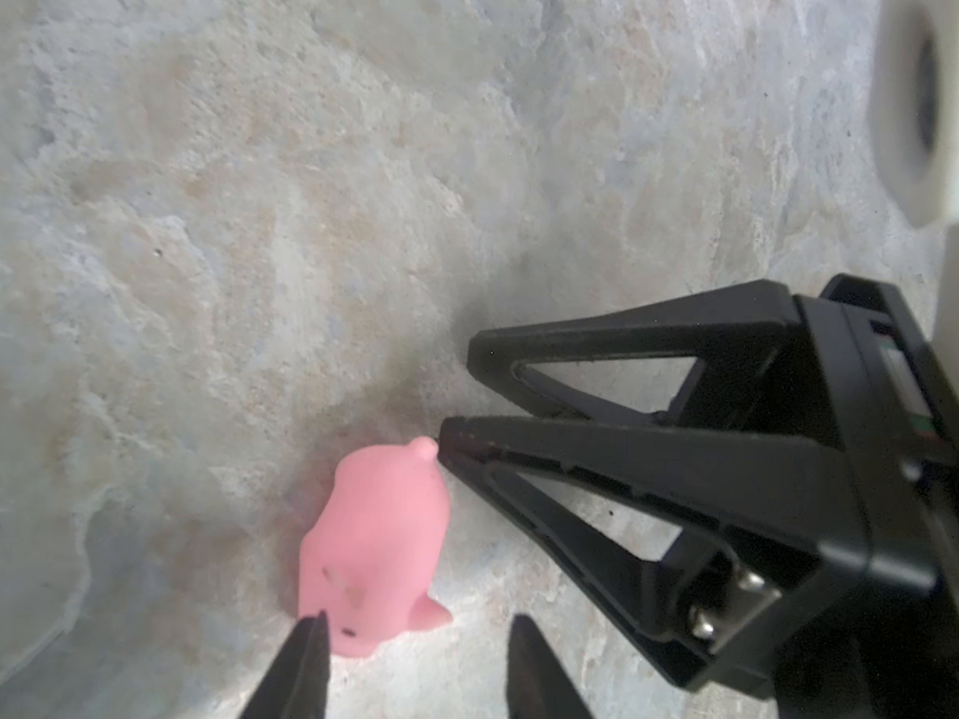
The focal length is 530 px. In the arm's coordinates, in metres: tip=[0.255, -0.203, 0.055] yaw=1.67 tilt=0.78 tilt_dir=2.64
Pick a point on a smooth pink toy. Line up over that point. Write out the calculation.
Smooth pink toy: pixel (372, 547)
Spot straight below the gripper: (352, 604)
Error right in the image ≈ 0.004 m
Error up in the image ≈ 0.011 m
Image right, in the arm's axes = (cos(yaw), sin(yaw)) = (cos(1.67), sin(1.67)) = (-0.099, 0.995)
Image up, in the arm's axes = (-sin(yaw), cos(yaw)) = (-0.995, -0.099)
Move = error right · image right + error up · image up = 0.004 · (-0.099, 0.995) + 0.011 · (-0.995, -0.099) = (-0.011, 0.003) m
Target = tip + move = (0.255, -0.203) + (-0.011, 0.003) = (0.244, -0.200) m
Length of the move = √((-0.011)² + 0.003²) = 0.011 m
Lined up before the move (within 0.02 m)? 0.011 < 0.02, so yes
